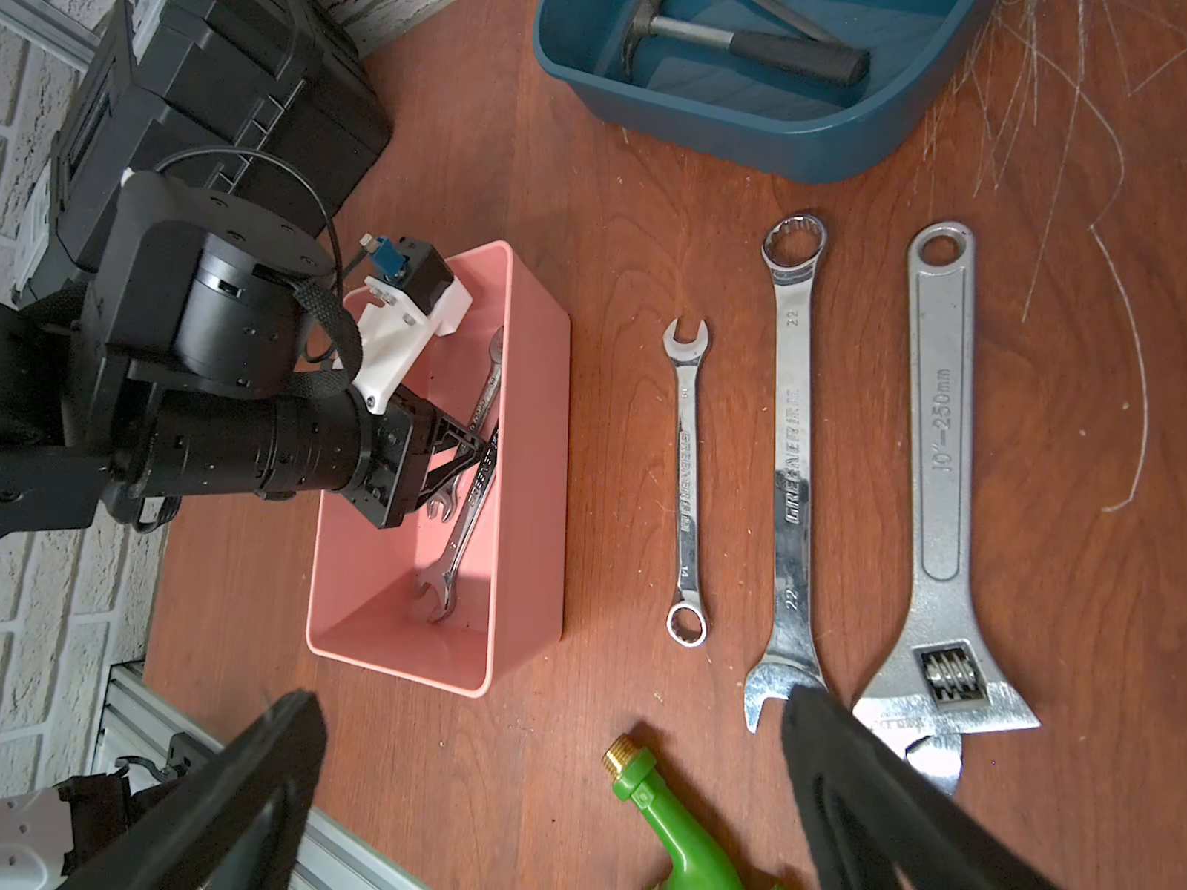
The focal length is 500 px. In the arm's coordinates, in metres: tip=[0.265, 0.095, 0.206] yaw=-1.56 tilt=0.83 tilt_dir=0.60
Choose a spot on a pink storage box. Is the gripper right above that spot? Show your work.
Pink storage box: at (369, 628)
Where the gripper would land: (760, 613)
Offset right in the image ≈ -0.254 m
Offset up in the image ≈ -0.022 m
Image right, in the arm's axes = (cos(yaw), sin(yaw)) = (cos(-1.56), sin(-1.56)) = (0.011, -1.000)
Image up, in the arm's axes = (-sin(yaw), cos(yaw)) = (1.000, 0.011)
Move = offset right × image right + offset up × image up = -0.254 × (0.011, -1.000) + (-0.022) × (1.000, 0.011) = (-0.025, 0.254) m
New position = tip + move = (0.265, 0.095) + (-0.025, 0.254) = (0.240, 0.349) m
Distance to move = √((-0.025)² + 0.254²) = 0.255 m
Lined up (within 0.02 m)? 0.255 ≥ 0.02, so no
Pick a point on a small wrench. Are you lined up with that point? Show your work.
Small wrench: at (686, 354)
Where the gripper would land: (760, 613)
Offset right in the image ≈ -0.033 m
Offset up in the image ≈ 0.139 m
Image right, in the arm's axes = (cos(yaw), sin(yaw)) = (cos(-1.56), sin(-1.56)) = (0.011, -1.000)
Image up, in the arm's axes = (-sin(yaw), cos(yaw)) = (1.000, 0.011)
Move = offset right × image right + offset up × image up = -0.033 × (0.011, -1.000) + 0.139 × (1.000, 0.011) = (0.139, 0.035) m
New position = tip + move = (0.265, 0.095) + (0.139, 0.035) = (0.404, 0.130) m
Distance to move = √(0.139² + 0.035²) = 0.143 m
Lined up (within 0.02 m)? 0.143 ≥ 0.02, so no
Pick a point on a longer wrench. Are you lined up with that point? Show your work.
Longer wrench: at (938, 693)
Where the gripper would land: (760, 613)
Offset right in the image ≈ 0.072 m
Offset up in the image ≈ -0.025 m
Image right, in the arm's axes = (cos(yaw), sin(yaw)) = (cos(-1.56), sin(-1.56)) = (0.011, -1.000)
Image up, in the arm's axes = (-sin(yaw), cos(yaw)) = (1.000, 0.011)
Move = offset right × image right + offset up × image up = 0.072 × (0.011, -1.000) + (-0.025) × (1.000, 0.011) = (-0.024, -0.072) m
New position = tip + move = (0.265, 0.095) + (-0.024, -0.072) = (0.241, 0.023) m
Distance to move = √((-0.024)² + (-0.072)²) = 0.076 m
Lined up (within 0.02 m)? 0.076 ≥ 0.02, so no
